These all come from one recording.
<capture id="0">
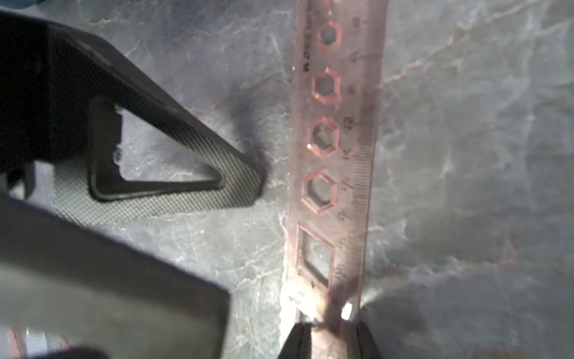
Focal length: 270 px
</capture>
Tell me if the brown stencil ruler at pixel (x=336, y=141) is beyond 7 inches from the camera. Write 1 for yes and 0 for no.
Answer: 0
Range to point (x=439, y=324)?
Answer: 3.2 inches
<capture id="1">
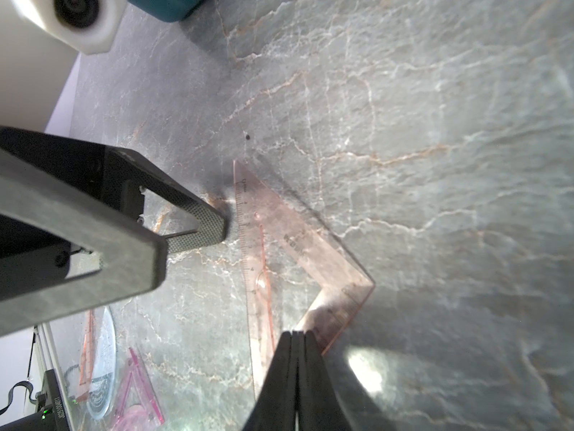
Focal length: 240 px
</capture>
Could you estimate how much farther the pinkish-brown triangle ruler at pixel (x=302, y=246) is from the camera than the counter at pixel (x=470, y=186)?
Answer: 1.4 inches
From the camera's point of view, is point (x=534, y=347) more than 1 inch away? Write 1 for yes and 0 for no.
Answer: 1
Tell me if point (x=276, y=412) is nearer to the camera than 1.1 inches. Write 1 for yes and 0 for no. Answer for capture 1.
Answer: 0
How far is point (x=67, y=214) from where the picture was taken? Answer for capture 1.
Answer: 2.7 inches
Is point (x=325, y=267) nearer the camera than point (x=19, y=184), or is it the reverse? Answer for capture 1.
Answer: Point (x=19, y=184)
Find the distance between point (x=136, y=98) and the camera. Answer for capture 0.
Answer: 3.9 inches
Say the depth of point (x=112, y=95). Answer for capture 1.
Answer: 13.0 inches
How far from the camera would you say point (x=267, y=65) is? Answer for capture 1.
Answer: 5.2 inches
